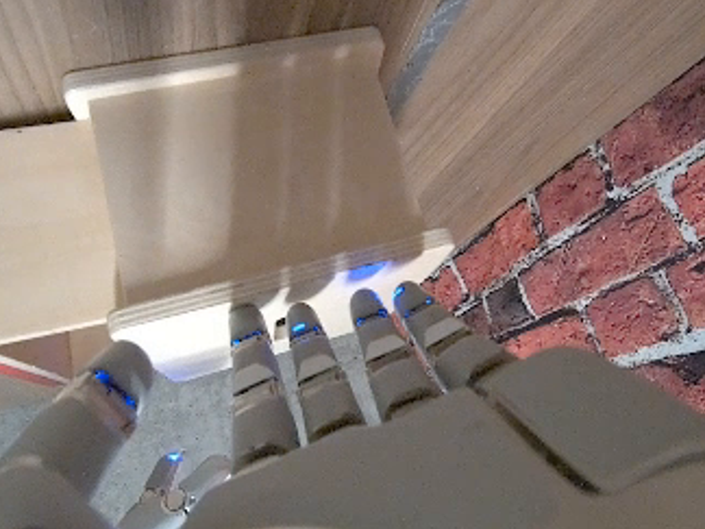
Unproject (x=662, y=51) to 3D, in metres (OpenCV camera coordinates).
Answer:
(0.223, -0.140, 0.369)

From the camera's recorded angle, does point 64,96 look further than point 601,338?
No

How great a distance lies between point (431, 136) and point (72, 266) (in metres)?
0.258

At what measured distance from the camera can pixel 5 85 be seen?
20.8 centimetres

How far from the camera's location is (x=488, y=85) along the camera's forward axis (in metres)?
0.333

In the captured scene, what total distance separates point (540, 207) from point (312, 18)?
0.408 meters

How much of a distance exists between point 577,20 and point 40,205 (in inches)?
11.88

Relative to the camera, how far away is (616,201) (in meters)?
0.486

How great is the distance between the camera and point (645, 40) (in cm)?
34.6

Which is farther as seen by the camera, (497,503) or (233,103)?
(233,103)

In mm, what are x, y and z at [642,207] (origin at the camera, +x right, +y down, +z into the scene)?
(270, -47, 465)

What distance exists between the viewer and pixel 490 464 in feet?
0.209

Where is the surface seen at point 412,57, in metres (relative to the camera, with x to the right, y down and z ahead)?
(0.033, -0.105, 0.282)

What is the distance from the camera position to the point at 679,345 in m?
0.456

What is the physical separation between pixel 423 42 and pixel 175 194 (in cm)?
15.8

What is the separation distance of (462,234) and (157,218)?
0.497 metres

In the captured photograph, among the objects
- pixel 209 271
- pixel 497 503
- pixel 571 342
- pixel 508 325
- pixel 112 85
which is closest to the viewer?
pixel 497 503

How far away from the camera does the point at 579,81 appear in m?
0.369

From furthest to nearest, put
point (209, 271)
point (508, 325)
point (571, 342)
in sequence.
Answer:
point (508, 325) > point (571, 342) > point (209, 271)

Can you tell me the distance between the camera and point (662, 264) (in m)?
0.457

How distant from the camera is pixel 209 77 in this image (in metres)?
0.220

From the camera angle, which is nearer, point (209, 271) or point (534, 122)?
point (209, 271)

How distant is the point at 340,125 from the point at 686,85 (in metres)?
0.350
